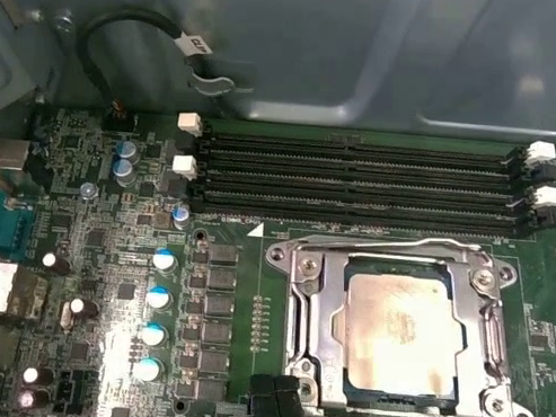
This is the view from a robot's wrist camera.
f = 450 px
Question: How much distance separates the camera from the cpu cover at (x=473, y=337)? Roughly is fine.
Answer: 172 millimetres

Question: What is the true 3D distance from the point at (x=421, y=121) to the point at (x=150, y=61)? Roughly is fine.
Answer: 119 millimetres

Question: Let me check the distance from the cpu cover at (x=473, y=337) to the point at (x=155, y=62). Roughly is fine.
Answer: 161 millimetres

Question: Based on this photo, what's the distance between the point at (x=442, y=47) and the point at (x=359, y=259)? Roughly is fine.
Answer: 83 millimetres

